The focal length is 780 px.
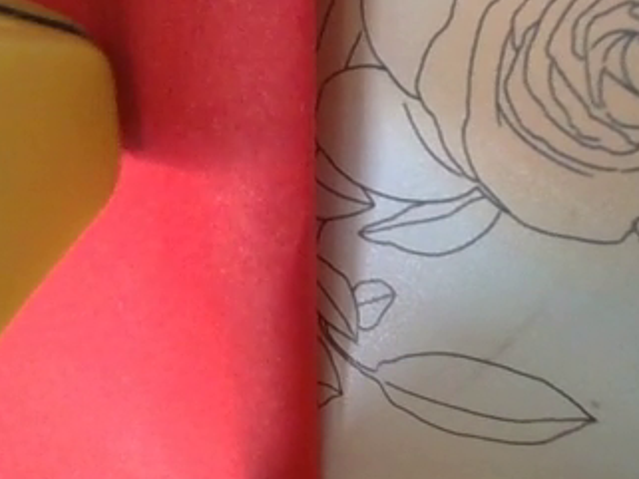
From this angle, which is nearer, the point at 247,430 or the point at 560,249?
the point at 560,249

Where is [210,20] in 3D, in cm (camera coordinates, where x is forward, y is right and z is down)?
(7.4, -1.0, -2.1)

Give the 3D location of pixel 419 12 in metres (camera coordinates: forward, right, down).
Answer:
(0.066, 0.008, -0.019)

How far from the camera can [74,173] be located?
0.231 ft

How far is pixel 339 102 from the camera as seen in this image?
0.073m

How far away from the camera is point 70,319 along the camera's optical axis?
0.320 ft

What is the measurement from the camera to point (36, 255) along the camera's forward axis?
2.61 inches

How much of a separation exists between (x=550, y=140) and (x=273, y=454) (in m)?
0.045

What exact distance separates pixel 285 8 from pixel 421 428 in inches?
1.64

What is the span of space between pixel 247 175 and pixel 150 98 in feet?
0.046

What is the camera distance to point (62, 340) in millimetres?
99

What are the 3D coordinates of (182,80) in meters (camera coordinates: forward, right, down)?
(0.077, -0.014, -0.016)

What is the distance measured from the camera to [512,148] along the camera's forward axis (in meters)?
0.065

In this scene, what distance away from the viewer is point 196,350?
0.286ft

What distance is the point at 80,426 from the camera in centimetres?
10.2

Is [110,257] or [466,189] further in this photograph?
[110,257]

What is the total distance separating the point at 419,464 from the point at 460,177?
2.9 cm

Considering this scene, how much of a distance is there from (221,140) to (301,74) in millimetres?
11

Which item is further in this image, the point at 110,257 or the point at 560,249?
the point at 110,257

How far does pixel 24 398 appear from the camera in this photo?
10.7 centimetres

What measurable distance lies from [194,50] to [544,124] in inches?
1.32
